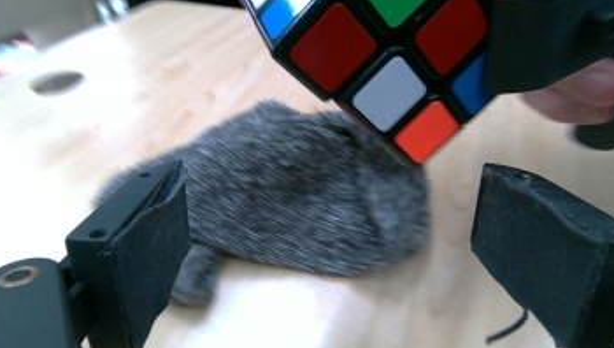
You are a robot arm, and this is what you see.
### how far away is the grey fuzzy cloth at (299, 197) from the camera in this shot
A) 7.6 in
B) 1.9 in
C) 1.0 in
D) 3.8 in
A) 7.6 in

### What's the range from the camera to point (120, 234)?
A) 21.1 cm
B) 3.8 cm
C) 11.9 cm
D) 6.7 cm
D) 6.7 cm

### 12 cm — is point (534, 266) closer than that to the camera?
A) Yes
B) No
A) Yes

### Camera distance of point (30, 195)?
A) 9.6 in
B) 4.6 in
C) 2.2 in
A) 9.6 in

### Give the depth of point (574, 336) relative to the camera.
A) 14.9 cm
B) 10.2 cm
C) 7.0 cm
C) 7.0 cm

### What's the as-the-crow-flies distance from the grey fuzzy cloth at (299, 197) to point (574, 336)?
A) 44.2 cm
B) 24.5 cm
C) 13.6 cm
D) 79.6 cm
C) 13.6 cm

